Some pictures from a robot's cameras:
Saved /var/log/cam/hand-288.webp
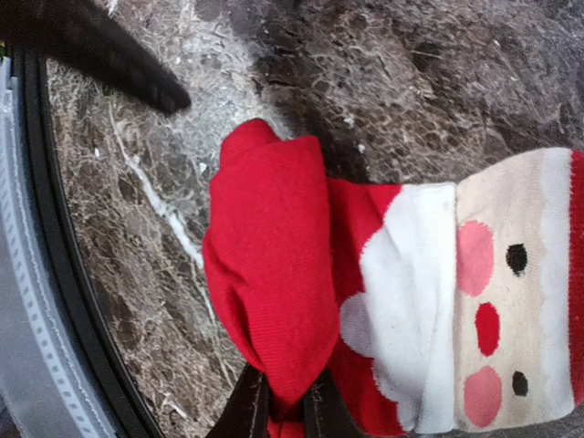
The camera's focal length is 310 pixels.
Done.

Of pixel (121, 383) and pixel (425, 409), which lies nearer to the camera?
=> Pixel (425, 409).
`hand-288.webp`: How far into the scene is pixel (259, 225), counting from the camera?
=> 71 millimeters.
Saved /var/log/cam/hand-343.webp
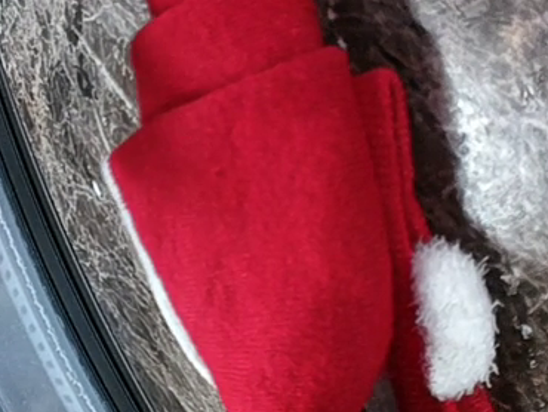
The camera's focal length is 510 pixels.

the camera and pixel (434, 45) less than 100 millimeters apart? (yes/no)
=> Yes.
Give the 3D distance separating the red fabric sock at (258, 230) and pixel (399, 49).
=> 33 millimeters.
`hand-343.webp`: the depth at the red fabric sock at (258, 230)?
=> 63 millimeters.
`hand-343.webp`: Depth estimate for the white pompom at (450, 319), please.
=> 68 millimeters.
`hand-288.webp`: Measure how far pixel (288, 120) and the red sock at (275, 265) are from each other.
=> 47 millimeters.
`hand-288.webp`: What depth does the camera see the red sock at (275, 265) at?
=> 70 millimeters.
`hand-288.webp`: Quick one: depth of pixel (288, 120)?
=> 94 millimeters.
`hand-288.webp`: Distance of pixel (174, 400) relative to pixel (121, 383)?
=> 45 millimeters.
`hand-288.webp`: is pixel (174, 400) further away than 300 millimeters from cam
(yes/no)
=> No.
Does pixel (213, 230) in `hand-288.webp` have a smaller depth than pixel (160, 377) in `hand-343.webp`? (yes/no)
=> Yes.
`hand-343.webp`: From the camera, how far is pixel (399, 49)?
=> 70 millimeters.
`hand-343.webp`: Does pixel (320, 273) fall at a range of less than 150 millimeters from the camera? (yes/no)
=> Yes.
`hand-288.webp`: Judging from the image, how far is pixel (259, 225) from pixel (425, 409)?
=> 68 millimeters.
